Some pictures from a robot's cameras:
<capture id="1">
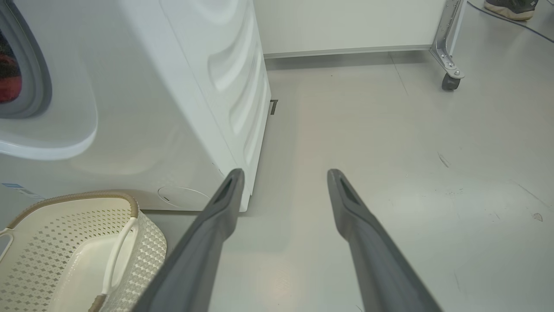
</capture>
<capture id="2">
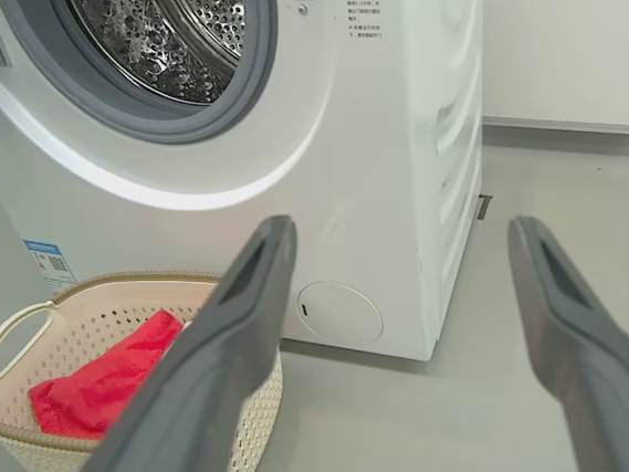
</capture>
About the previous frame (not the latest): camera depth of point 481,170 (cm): 48
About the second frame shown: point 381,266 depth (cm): 61
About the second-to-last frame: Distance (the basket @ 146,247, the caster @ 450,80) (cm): 94
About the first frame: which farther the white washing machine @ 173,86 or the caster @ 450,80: caster
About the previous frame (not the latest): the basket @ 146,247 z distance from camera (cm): 38
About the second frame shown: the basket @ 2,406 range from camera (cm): 62
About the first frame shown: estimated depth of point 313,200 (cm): 50
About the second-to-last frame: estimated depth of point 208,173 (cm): 36
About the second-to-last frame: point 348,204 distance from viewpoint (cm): 9
